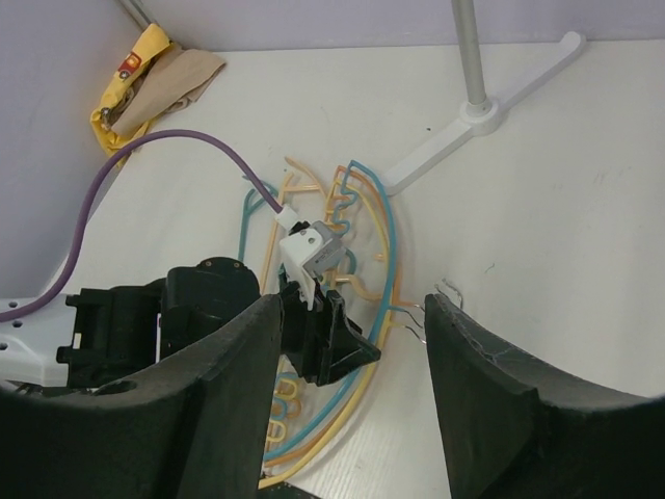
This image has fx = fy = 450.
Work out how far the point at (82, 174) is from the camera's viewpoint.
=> ~929mm
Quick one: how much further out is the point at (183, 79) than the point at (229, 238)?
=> ~208mm
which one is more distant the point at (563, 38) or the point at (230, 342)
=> the point at (563, 38)
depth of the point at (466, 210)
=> ~588mm
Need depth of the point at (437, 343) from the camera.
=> ~126mm
